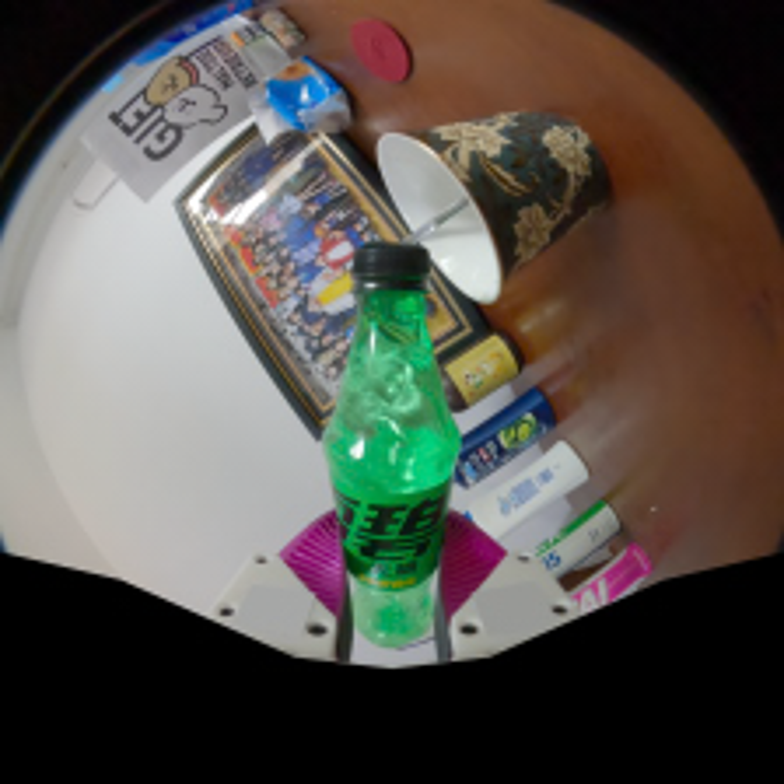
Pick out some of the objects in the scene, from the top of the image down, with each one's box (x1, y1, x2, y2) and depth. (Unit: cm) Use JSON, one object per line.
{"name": "floral lamp shade", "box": [420, 112, 609, 273], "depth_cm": 8.7}
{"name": "framed group photo", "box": [175, 126, 486, 438], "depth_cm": 45.1}

